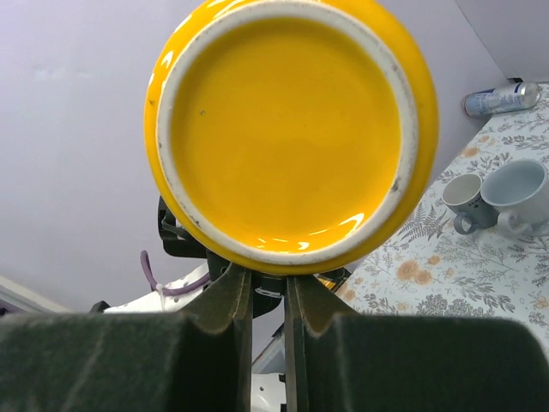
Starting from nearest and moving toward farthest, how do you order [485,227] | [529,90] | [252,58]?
1. [252,58]
2. [485,227]
3. [529,90]

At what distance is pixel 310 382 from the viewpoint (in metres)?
0.043

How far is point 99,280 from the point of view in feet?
2.311

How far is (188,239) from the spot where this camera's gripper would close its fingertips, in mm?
182

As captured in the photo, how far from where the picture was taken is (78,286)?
2.290 ft

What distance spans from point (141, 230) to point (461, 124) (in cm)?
76.8

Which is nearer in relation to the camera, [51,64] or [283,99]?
[283,99]

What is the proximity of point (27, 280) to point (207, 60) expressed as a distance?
2.566 ft

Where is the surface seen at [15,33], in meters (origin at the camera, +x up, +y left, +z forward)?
(0.296, 0.435, 0.560)

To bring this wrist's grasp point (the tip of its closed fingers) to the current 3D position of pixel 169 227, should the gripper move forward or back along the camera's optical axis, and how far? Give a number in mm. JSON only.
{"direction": "forward", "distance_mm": 153}

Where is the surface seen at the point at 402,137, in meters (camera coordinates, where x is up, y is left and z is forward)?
(0.017, -0.031, 0.081)

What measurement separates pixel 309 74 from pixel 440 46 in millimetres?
806

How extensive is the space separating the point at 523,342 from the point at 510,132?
0.801m

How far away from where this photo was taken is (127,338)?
3.2cm

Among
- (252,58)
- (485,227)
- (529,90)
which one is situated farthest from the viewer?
(529,90)

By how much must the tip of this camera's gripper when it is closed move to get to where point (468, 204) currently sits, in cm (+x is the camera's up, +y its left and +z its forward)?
(2.7, -31.3, 38.8)

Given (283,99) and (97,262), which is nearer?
(283,99)

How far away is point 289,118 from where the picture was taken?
0.085 metres

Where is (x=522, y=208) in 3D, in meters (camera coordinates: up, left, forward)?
(0.002, -0.343, 0.461)

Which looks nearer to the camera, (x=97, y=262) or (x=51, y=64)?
(x=51, y=64)

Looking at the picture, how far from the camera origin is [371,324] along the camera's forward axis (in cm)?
3.3

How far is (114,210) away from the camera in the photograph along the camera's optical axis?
2.205 feet

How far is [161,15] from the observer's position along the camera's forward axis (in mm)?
597

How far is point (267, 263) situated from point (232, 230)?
0.55 inches

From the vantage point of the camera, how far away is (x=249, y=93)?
85 mm

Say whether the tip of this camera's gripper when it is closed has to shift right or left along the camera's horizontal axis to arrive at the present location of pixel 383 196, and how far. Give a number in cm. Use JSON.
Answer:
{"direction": "right", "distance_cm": 3.0}

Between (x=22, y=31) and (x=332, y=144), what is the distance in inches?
27.81
